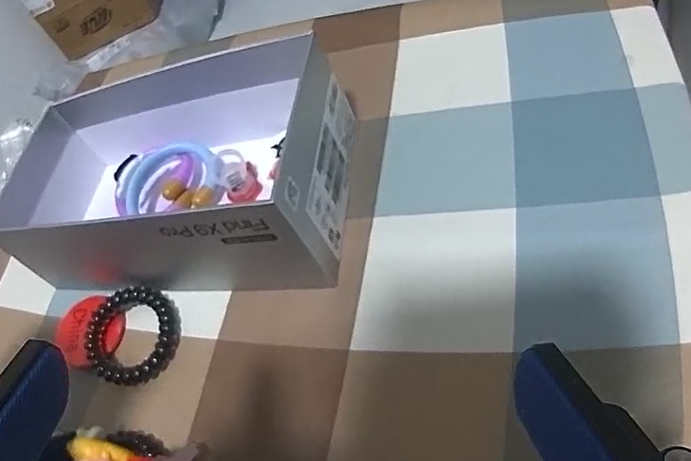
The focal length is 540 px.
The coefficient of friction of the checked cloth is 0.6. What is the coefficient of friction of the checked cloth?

The coefficient of friction of the checked cloth is 0.6.

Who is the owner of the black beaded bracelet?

The photo cannot show this.

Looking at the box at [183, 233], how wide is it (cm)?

11.8 cm

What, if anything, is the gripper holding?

Nothing; its jaws are open.

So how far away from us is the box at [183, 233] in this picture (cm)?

21.2 cm

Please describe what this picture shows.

An open grey box containing colourful ring-shaped items rests on a checked cloth, with a black beaded bracelet, a red item and other small objects nearby, and two dark blue gripper fingers at the lower edges.

